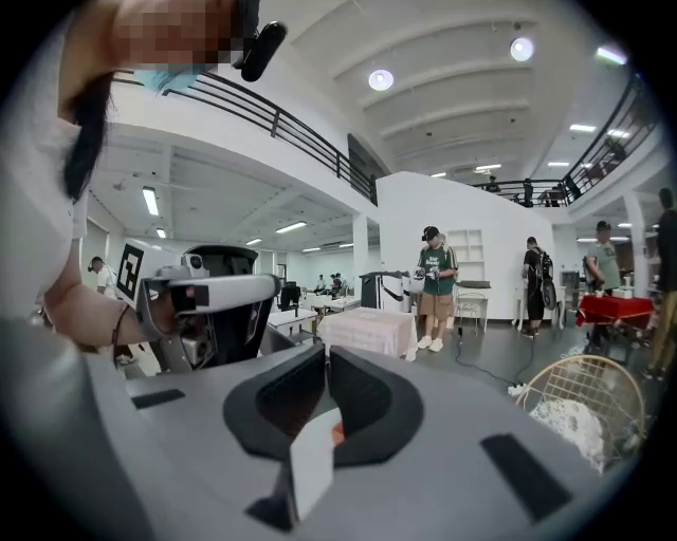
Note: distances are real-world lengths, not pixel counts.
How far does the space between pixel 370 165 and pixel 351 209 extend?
3265 millimetres

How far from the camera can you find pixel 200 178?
197.0cm

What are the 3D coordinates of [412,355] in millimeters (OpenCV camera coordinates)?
(859, 912, 1480)

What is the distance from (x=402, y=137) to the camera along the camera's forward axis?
440.6cm

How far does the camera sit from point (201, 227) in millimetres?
3982

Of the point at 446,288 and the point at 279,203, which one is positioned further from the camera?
the point at 279,203

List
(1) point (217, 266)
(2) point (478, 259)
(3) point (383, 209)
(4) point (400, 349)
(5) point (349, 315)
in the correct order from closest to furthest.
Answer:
(1) point (217, 266) → (4) point (400, 349) → (5) point (349, 315) → (2) point (478, 259) → (3) point (383, 209)

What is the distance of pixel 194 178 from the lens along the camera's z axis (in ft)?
6.319

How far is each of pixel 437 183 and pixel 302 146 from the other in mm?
2980

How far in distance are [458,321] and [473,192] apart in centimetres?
272.8

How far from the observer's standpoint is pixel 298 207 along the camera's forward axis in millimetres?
3501

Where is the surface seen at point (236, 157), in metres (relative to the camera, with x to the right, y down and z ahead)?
(-1.119, -1.328, 1.494)

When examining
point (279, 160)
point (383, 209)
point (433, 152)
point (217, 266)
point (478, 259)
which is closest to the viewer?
point (217, 266)

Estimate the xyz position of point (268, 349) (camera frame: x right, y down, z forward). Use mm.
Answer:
(-392, 493, 899)

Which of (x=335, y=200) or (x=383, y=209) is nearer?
(x=335, y=200)

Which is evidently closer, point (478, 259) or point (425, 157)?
point (478, 259)

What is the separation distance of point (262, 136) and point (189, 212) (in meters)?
2.943

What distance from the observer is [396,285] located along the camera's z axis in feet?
8.668

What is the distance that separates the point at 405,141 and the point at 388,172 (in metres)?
1.472

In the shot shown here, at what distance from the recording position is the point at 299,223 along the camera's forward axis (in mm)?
3785

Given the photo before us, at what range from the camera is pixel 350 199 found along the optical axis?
3007 mm

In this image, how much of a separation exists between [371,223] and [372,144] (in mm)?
2617

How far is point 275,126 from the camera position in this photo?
181.3cm
